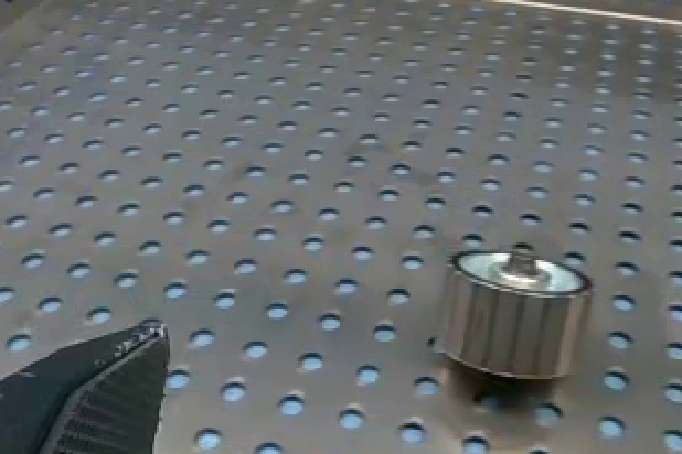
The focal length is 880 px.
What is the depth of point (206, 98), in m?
0.341
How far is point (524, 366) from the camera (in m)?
0.212
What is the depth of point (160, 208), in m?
0.287
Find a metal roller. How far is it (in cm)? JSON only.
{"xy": [515, 307], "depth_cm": 20.8}
